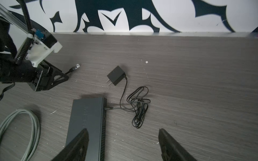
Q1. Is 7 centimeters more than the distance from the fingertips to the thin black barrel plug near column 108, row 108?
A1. no

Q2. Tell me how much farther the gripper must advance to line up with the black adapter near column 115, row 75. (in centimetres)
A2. around 19.6 centimeters

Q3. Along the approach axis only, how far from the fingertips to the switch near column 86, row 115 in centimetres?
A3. around 12.7 centimeters

